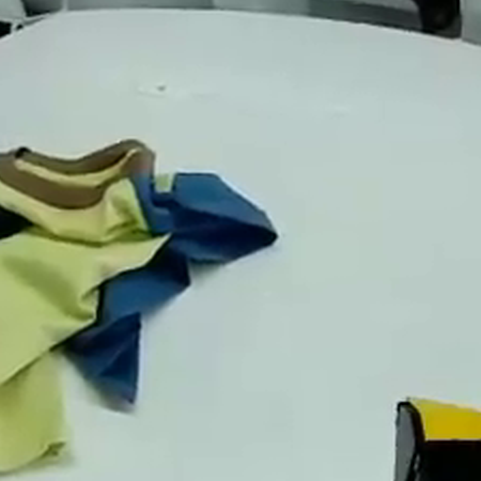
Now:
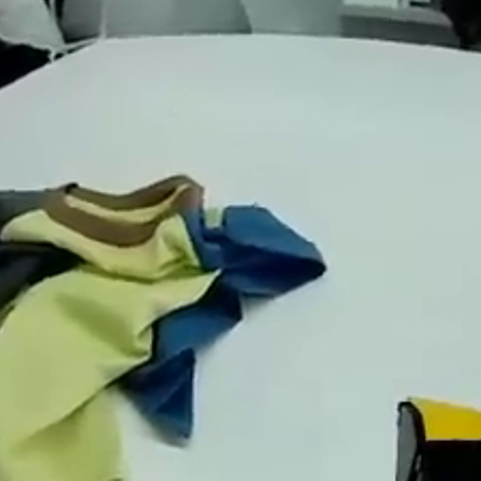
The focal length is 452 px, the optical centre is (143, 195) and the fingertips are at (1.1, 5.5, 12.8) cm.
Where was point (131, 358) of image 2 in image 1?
[76, 320]
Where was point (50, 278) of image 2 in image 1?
out of view
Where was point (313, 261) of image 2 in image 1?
[263, 229]
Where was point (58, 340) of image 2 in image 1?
[4, 303]
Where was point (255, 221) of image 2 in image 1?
[205, 187]
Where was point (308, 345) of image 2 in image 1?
[259, 312]
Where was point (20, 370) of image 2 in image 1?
out of view
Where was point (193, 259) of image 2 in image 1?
[141, 223]
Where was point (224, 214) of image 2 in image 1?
[174, 180]
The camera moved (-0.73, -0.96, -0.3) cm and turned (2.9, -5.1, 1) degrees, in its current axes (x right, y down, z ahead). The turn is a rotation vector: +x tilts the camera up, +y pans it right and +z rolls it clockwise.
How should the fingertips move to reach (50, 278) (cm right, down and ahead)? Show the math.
In image 1: out of view, so can't triangulate
Depth ≈ 30.4 cm
Right of the camera ≈ -6.4 cm
Down from the camera ≈ 5.8 cm
Offset = (right, down, depth) - fingertips = (-6.4, 5.8, 30.4) - (1.1, 5.5, 12.8) = (-7.5, 0.3, 17.6) cm
Between the fingers? no
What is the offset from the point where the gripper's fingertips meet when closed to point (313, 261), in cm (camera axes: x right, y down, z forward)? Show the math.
In image 1: (263, 229)
Lens distortion: too large to triangulate
Depth ≈ 29.6 cm
Right of the camera ≈ 11.8 cm
Down from the camera ≈ 4.6 cm
Offset = (right, down, depth) - fingertips = (11.8, 4.6, 29.6) - (1.1, 5.5, 12.8) = (10.7, -0.9, 16.8) cm
Between the fingers? no
